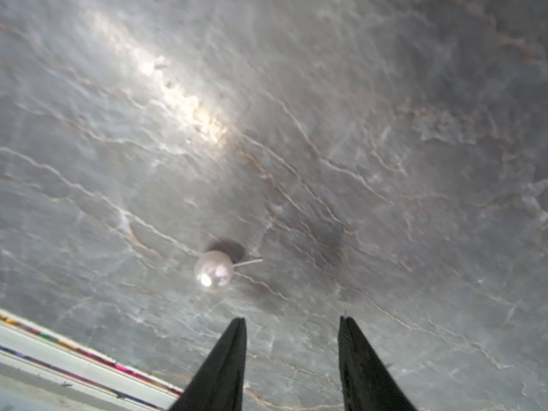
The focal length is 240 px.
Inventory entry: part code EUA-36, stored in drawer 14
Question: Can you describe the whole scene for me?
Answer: A grey, marble-patterned surface with pale and rusty veins fills most of the view, with a bright patch of reflected light toward the upper left. A shiny, pearl-like bead with a thin pin rests on it, and two dark gripper fingers point in from below. In the lower left corner there is a whitish edge with thin, multicoloured lines running along it.

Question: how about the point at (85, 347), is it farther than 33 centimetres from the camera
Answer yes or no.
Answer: no

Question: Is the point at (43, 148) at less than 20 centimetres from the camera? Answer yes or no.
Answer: yes

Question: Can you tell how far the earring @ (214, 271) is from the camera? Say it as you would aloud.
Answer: nine centimetres

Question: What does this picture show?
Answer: It shows a small pearly ball with a thin metal pin lying on a grey marbled surface, with two dark gripper fingers reaching in from the bottom edge.

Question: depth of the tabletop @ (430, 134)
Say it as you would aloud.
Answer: seven centimetres

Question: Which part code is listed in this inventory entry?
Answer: The part code listed is EUA-36.

